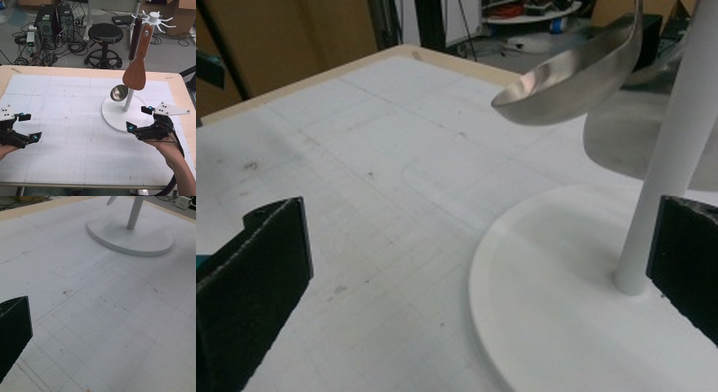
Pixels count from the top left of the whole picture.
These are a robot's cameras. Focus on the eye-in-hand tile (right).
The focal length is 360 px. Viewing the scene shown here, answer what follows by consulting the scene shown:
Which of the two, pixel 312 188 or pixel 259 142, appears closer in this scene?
pixel 312 188

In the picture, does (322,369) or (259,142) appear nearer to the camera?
(322,369)

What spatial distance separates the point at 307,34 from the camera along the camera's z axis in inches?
68.45

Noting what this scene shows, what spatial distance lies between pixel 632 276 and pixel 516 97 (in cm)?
12.9

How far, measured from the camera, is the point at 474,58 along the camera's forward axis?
8.295ft

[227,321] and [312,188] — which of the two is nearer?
[227,321]

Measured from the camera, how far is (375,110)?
493mm

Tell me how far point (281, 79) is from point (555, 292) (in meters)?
1.894

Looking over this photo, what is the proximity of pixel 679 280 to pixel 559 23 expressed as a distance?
306.5 centimetres

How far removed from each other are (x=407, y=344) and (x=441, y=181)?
0.167 metres

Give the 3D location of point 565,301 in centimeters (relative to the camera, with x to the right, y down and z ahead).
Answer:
(6.8, 6.7, 22.7)

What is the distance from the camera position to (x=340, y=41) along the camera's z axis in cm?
187.0

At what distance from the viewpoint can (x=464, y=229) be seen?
0.299 m

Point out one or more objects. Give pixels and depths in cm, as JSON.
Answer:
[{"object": "ladle bowl", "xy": [568, 81], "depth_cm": 13.2}]

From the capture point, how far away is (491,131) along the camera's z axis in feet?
1.377

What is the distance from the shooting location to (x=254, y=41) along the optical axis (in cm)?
158.8

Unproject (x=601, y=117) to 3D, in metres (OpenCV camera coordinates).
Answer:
(0.090, -0.049, 0.225)

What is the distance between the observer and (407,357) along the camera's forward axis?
0.717 feet
